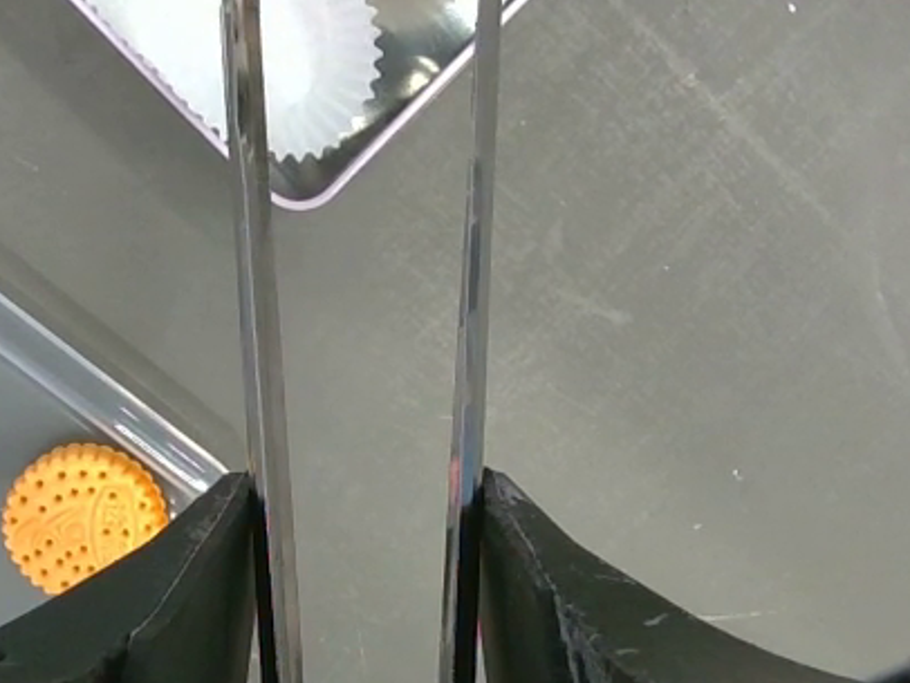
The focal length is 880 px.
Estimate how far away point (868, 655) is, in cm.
30.1
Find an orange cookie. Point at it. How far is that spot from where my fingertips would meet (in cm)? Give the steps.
Where the fingertips would meet: at (364, 495), depth ≈ 14.9 cm
Orange cookie: at (86, 504), depth ≈ 25.7 cm
Ahead = object depth − fingertip depth = 25.7 − 14.9 = 10.8 cm
Right of the fingertips ≈ -8.1 cm
Down from the fingertips ≈ 1.7 cm
Straight-line distance = √(ahead² + right² + down²) = √(10.8² + (-8.1)² + 1.7²) = 13.6 cm
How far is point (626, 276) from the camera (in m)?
0.267
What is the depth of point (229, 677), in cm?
11.8
